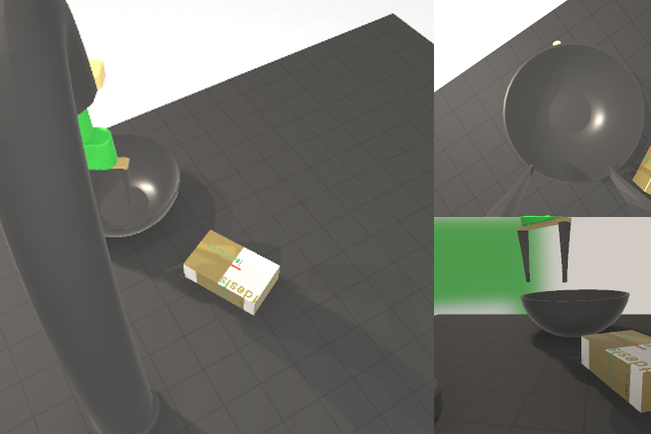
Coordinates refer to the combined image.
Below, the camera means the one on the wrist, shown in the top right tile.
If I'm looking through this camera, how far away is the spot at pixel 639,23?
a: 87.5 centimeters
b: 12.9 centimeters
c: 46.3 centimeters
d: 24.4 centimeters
d
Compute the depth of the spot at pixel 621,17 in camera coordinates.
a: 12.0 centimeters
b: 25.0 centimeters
b
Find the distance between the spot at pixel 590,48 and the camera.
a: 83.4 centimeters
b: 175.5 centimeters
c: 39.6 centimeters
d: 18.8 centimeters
d
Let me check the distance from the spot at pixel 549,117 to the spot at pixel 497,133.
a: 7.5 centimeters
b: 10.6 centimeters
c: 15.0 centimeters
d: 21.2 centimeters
b
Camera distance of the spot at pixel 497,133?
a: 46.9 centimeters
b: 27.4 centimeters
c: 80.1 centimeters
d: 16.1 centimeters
b
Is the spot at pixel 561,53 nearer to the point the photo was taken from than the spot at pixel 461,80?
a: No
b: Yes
b
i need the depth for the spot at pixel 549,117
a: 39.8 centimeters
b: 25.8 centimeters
b
